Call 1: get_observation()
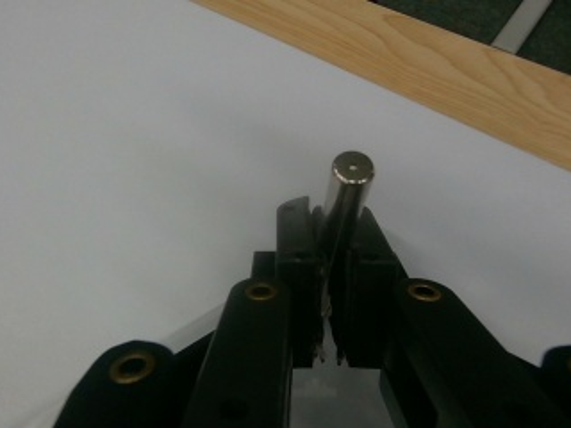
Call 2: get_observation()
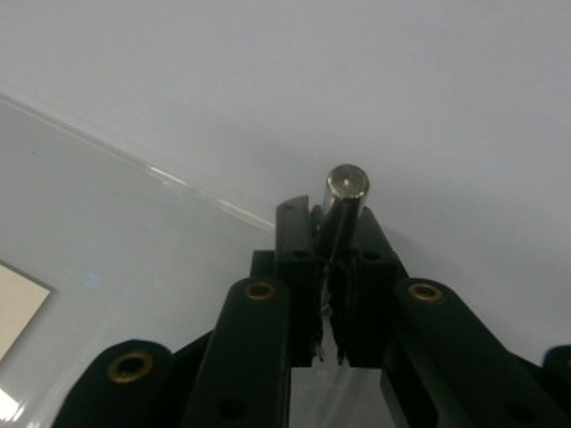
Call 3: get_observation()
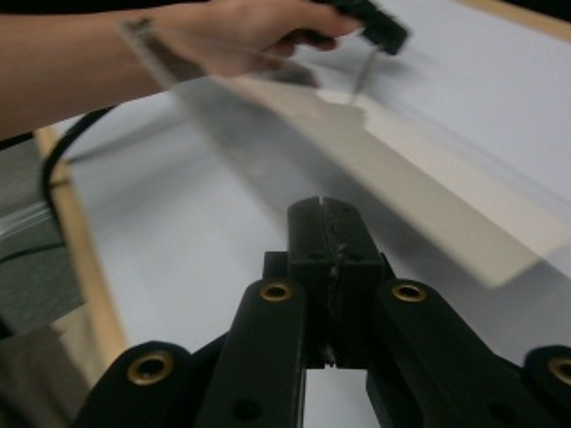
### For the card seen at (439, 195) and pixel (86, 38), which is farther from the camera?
The card seen at (439, 195)

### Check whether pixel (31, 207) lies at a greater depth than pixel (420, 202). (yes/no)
Yes

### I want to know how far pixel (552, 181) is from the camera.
29.0 cm

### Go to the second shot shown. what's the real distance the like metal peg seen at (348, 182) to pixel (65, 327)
9.9 cm

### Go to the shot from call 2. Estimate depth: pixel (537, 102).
14.8 cm

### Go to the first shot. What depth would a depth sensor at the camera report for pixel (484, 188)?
13.4 cm

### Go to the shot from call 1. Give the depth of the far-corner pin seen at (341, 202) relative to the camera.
7.5 cm

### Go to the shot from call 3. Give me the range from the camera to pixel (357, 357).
8.2 cm

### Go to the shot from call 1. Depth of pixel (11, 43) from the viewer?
17.4 cm

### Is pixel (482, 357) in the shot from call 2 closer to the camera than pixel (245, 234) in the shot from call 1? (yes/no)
Yes

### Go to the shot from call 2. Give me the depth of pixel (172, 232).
13.0 cm

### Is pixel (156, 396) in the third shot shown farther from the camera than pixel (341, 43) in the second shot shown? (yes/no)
No

